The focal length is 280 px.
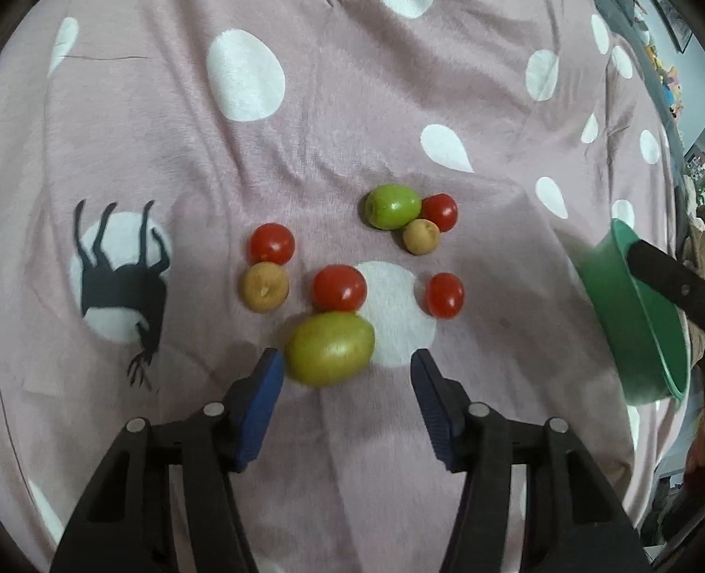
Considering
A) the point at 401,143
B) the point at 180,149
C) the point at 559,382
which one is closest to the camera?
the point at 180,149

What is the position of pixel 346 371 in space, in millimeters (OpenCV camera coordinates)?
(-3, 39, 127)

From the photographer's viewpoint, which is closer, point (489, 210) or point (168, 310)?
point (168, 310)

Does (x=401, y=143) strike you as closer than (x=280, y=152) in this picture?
No

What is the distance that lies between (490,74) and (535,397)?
0.292 meters

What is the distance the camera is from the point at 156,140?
0.376 feet

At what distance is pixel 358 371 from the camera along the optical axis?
0.481ft

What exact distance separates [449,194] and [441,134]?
0.250 feet

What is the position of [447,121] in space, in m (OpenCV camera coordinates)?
(0.096, -0.167, 0.238)

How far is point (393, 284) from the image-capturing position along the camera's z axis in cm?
18.1

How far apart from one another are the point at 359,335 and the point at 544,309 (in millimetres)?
158

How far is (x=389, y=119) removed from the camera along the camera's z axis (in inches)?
8.11

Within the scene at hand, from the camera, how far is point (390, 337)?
0.161 metres

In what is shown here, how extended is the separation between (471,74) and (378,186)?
16.2 cm

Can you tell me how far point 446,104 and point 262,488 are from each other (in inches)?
12.84

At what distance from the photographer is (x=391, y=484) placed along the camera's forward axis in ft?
0.380

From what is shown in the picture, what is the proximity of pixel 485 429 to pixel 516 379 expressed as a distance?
0.125m

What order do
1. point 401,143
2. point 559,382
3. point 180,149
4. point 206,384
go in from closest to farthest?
1. point 206,384
2. point 180,149
3. point 559,382
4. point 401,143

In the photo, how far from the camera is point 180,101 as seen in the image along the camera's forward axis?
117mm

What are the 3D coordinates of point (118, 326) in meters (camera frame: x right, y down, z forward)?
(-0.124, 0.022, 0.110)

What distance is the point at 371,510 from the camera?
0.104m

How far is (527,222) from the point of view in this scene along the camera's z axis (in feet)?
0.711
